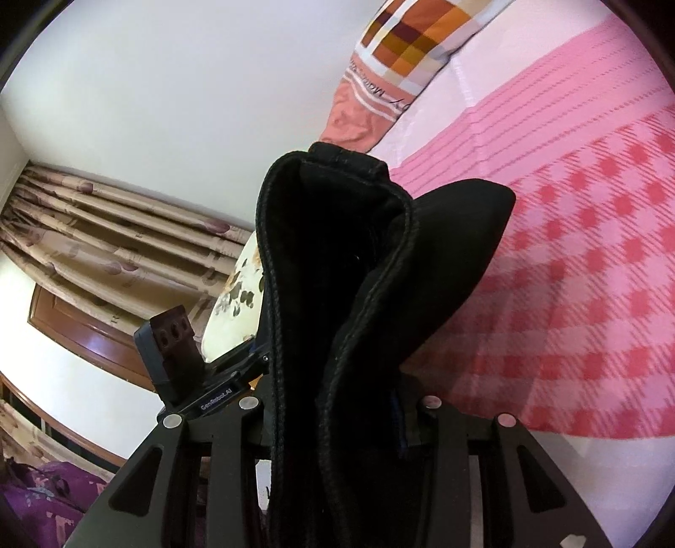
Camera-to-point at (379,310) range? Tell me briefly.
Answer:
71 mm, roughly.
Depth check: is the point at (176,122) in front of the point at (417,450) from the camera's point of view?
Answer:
No.
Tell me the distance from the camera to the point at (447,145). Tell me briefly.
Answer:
Around 260 mm.
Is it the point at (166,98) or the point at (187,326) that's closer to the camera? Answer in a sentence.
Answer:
I'd say the point at (187,326).
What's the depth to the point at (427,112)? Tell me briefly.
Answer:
Estimated at 327 mm.
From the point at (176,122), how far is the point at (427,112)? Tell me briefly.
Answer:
Best guess: 917 mm.
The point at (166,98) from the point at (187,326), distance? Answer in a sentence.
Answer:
They're about 926 mm apart.
